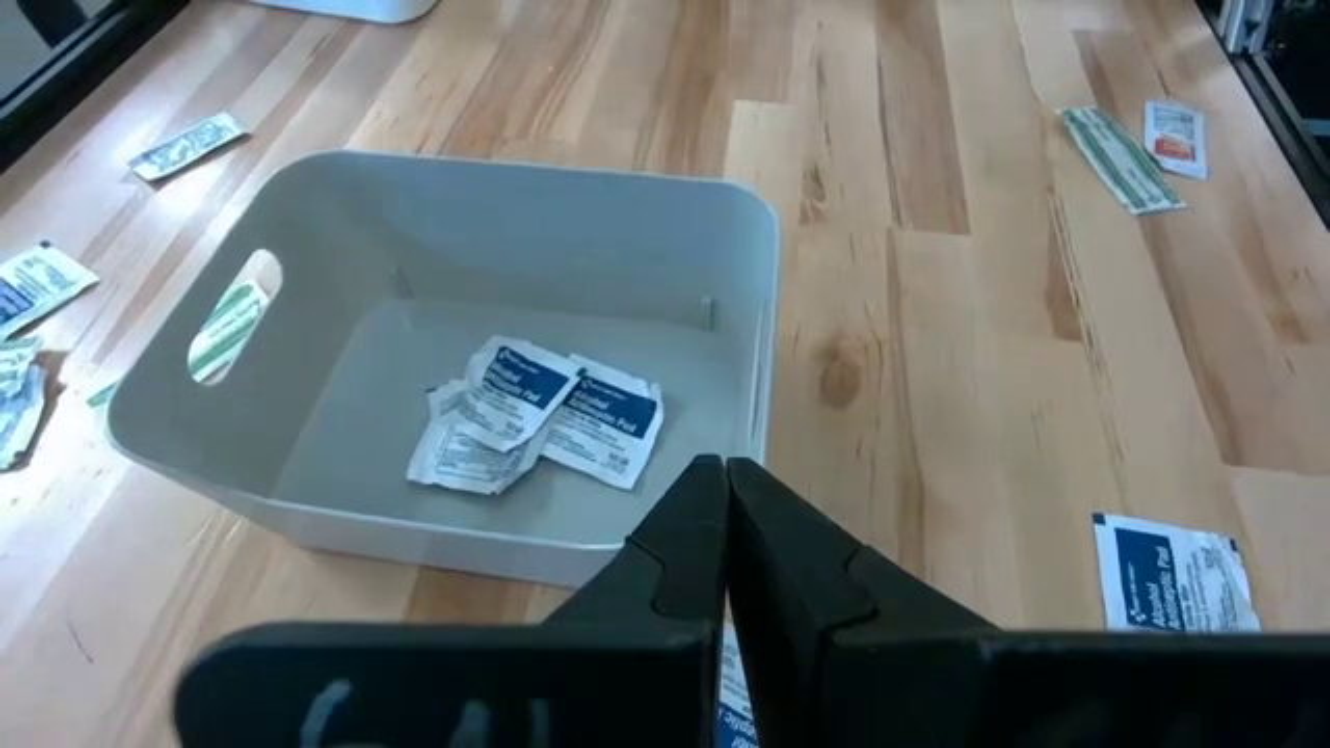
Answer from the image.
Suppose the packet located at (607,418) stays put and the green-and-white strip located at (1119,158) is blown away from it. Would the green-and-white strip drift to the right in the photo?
yes
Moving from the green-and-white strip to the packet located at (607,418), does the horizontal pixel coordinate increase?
no
